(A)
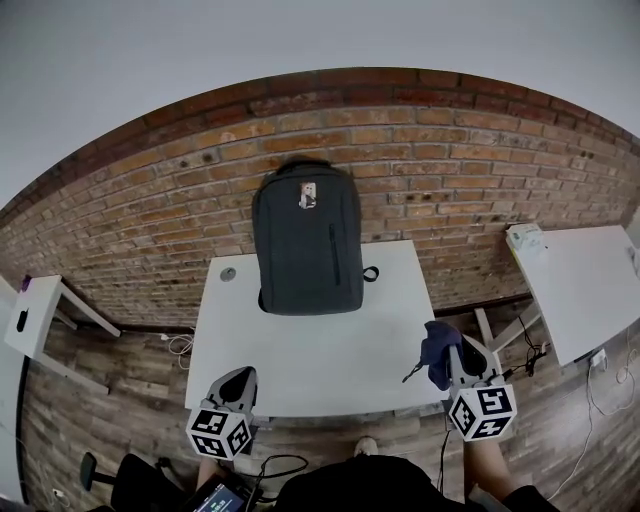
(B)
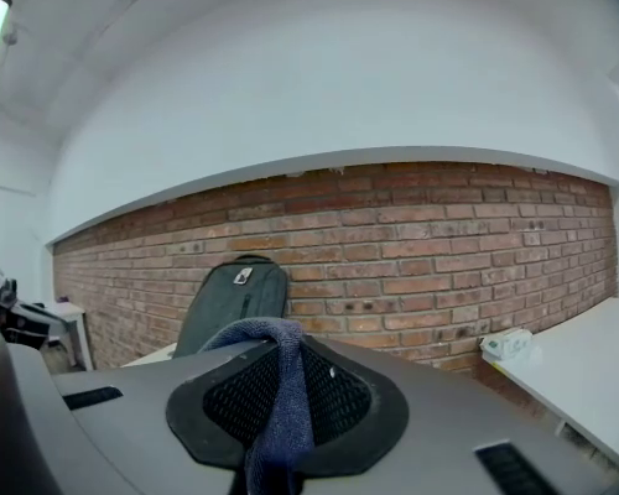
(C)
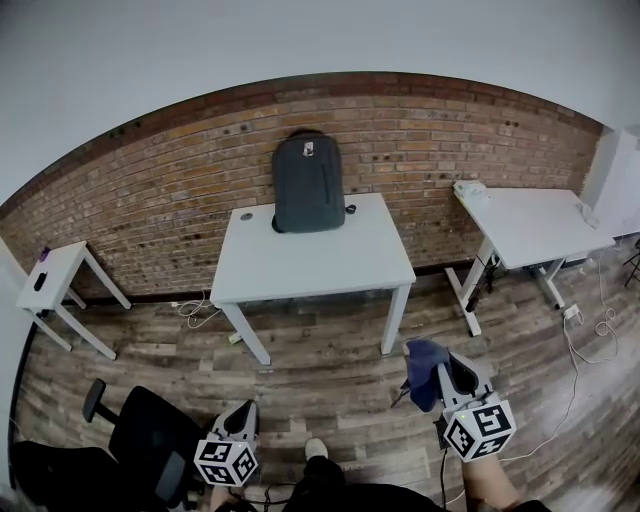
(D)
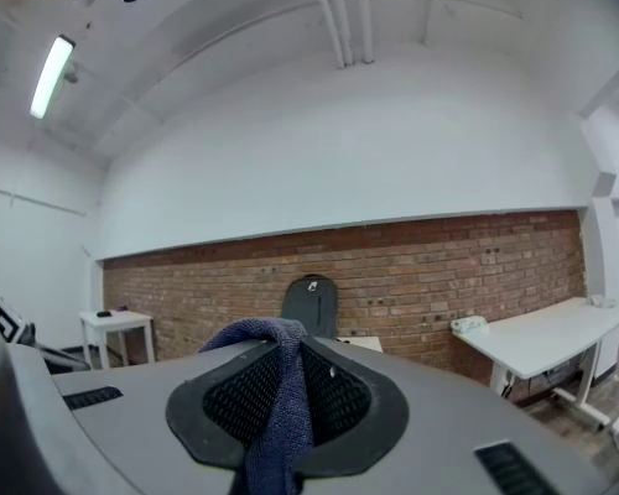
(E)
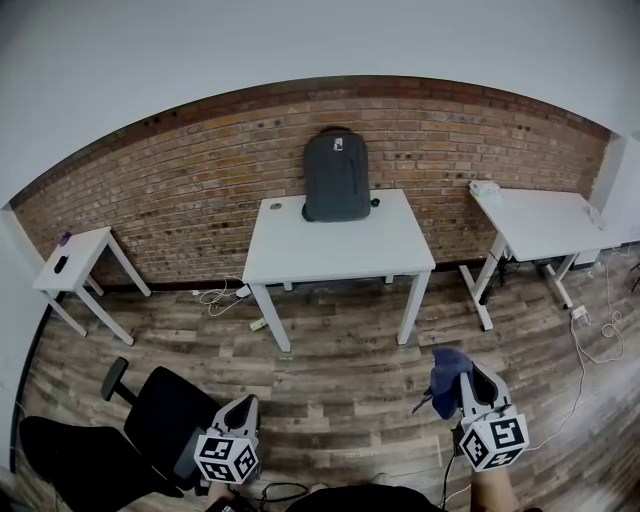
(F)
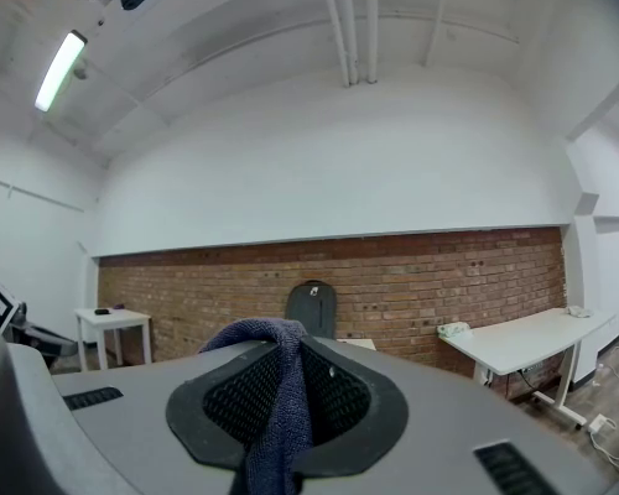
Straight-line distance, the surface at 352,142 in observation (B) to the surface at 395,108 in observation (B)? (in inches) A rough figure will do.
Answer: 7 in
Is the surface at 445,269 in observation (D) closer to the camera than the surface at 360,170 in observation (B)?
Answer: no
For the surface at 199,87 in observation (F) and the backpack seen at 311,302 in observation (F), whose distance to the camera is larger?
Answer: the surface at 199,87 in observation (F)
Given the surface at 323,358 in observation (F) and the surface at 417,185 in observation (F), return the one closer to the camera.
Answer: the surface at 323,358 in observation (F)
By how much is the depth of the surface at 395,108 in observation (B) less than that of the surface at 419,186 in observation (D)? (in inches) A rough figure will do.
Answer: 19 in
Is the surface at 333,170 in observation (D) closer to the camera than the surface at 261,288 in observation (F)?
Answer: yes
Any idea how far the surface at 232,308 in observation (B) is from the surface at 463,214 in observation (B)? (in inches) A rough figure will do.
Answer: 31 in
